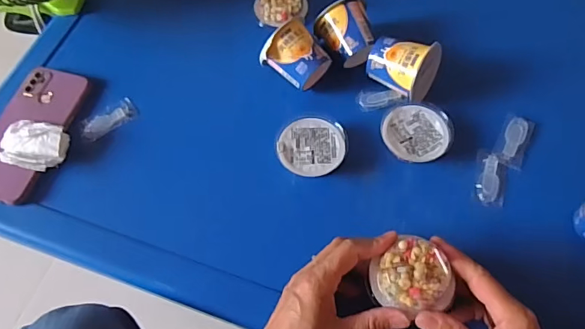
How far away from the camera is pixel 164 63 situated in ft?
1.786

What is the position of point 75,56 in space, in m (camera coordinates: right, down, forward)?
(-0.271, -0.135, 0.560)

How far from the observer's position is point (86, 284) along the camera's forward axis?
968 mm

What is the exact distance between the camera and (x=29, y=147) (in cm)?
48.1

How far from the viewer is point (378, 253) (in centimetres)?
36.8

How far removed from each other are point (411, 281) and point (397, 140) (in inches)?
6.59

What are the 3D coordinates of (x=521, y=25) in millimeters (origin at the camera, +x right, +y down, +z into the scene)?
(308, -187, 603)

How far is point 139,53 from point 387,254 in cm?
38.5

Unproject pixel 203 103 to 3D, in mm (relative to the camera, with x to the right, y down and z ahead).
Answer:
(-105, -72, 529)

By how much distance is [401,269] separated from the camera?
14.05 inches

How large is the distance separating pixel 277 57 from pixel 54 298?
767 millimetres

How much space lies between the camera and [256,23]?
0.578 m

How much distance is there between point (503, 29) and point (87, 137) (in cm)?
54.7

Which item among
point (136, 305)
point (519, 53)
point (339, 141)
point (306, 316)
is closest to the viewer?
point (306, 316)

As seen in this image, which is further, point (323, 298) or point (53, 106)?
point (53, 106)

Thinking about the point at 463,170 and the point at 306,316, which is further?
the point at 463,170

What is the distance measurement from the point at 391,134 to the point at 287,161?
0.375ft

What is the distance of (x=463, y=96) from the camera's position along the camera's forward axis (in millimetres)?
603

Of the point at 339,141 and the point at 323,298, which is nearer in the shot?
the point at 323,298

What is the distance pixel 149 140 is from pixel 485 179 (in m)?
0.369

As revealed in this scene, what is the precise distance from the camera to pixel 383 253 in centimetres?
36.9

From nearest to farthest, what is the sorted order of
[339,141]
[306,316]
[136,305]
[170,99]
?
[306,316]
[339,141]
[170,99]
[136,305]

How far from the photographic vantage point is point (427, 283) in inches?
13.83
